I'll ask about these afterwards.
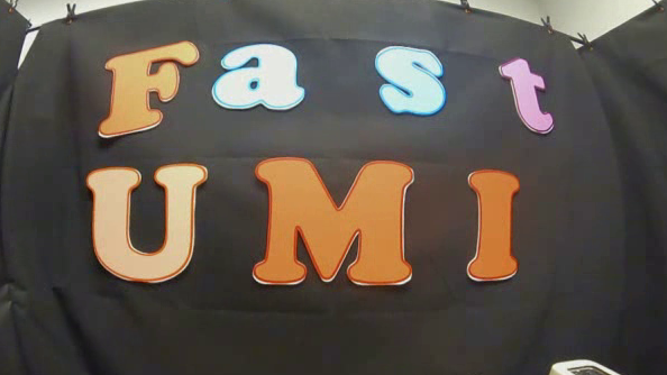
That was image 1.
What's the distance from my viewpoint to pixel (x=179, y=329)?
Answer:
Approximately 68.1 cm.
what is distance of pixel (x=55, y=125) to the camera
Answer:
Approximately 73.4 cm.
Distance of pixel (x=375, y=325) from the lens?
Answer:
Approximately 72.8 cm.
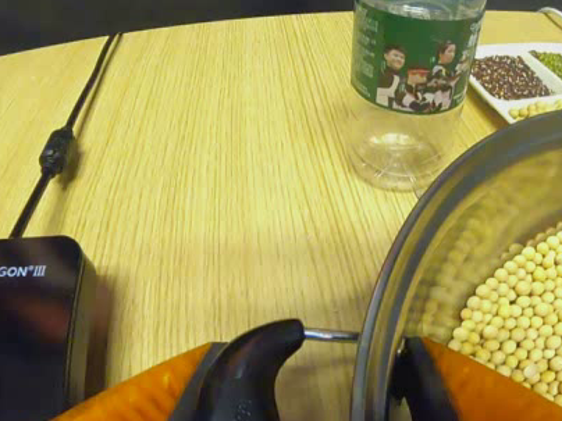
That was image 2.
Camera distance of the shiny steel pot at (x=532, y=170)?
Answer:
Approximately 16.4 cm.
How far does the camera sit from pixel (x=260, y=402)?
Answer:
Approximately 11.1 cm.
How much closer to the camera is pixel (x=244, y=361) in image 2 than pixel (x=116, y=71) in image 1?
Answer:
66.0 cm.
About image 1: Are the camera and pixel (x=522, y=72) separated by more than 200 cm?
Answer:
No.
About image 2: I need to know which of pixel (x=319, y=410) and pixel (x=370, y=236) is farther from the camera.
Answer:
Pixel (x=370, y=236).
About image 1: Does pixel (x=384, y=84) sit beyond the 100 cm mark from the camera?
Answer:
No.
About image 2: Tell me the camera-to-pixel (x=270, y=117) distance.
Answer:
Approximately 31.6 cm.
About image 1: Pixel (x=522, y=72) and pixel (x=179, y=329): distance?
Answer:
Approximately 120.3 cm.
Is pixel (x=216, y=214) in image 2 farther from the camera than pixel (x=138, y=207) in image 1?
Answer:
No.
